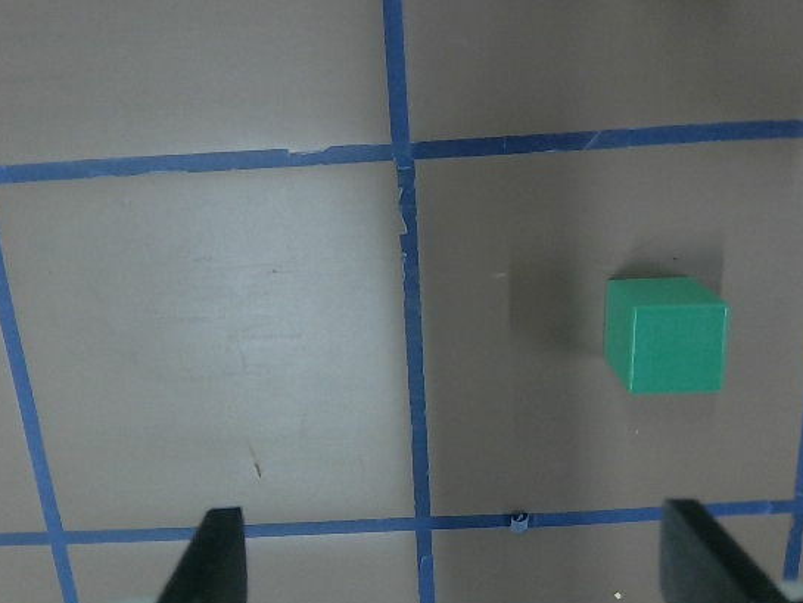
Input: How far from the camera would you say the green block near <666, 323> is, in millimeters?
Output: Looks like 349 millimeters.
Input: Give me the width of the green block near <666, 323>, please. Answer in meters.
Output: I'd estimate 0.064 meters.
